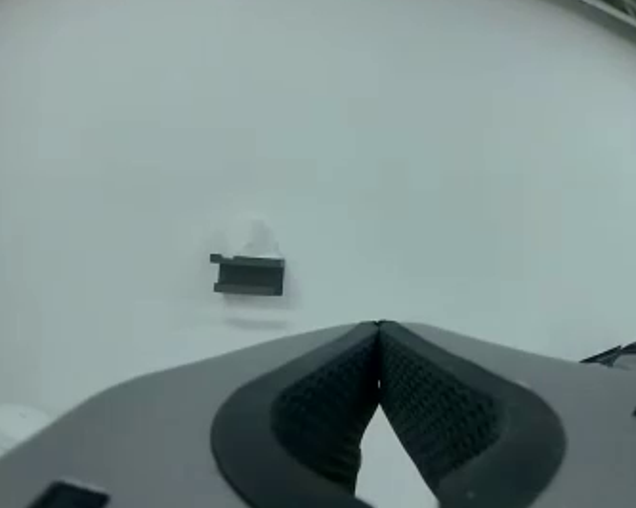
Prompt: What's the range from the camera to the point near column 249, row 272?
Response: 30.6 inches.

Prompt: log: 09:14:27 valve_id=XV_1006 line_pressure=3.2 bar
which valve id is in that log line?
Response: the valve id is XV_1006.

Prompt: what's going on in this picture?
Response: a gripper's dark textured fingers are in front of a pale surface with a small dark blocky part lying on it.

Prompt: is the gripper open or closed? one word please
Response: closed

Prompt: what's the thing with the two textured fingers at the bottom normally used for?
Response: gripping and picking things up

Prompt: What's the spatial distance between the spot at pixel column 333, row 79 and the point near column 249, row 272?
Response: 25.5 inches.

